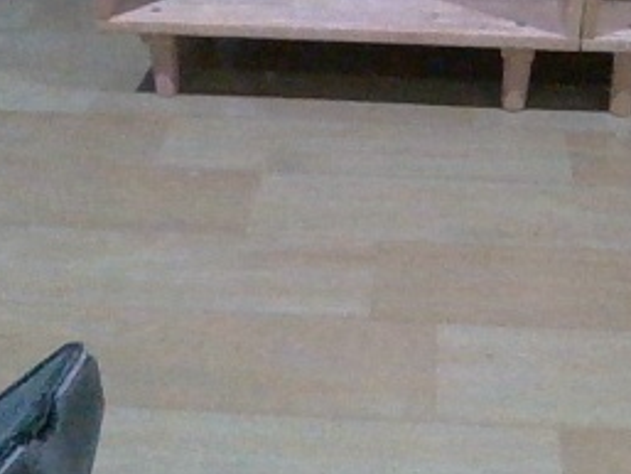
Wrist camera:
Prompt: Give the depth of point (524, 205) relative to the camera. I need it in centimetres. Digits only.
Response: 104.1

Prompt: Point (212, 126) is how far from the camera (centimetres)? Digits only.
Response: 119.6

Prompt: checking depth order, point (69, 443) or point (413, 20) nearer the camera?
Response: point (69, 443)

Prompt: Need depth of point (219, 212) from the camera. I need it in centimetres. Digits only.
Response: 104.2

